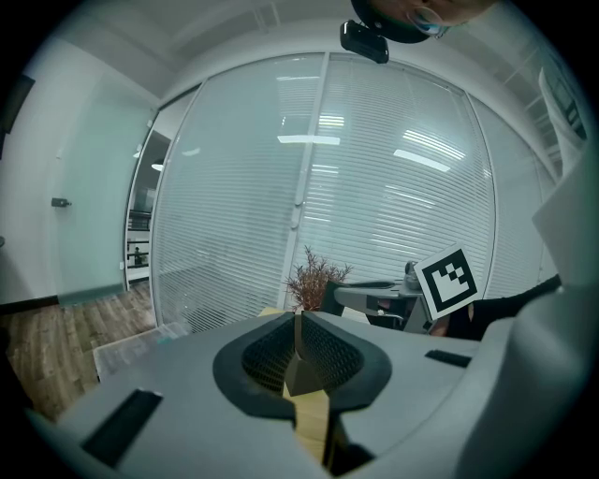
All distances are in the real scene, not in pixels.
The segment joining the point at (x=429, y=201) and the point at (x=297, y=190) has a length of 572 mm.
Along the camera's viewing axis, the point at (x=328, y=233) is 556 mm out.
The point at (x=345, y=157) lies at roughly 533 mm from the camera.
